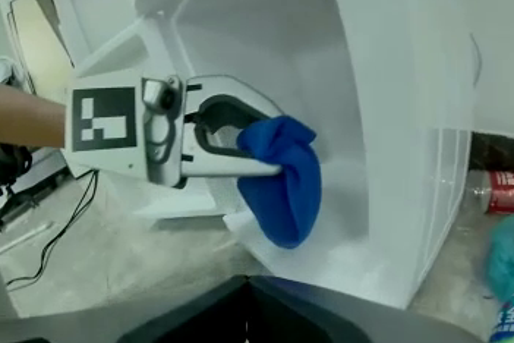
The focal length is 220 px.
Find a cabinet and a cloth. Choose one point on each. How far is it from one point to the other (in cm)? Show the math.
Cabinet: pixel (358, 21), depth ≈ 9.1 cm
Cloth: pixel (289, 186), depth ≈ 20.1 cm
Gap across the image ≈ 9.1 cm
Depth gap = 20.1 - 9.1 = 11.0 cm
Straight-line distance = √(gap across the image² + depth gap²) = √(9.1² + 11.0²) = 14.3 cm
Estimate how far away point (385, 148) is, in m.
0.118
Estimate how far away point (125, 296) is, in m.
0.352
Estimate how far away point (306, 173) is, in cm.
20.0
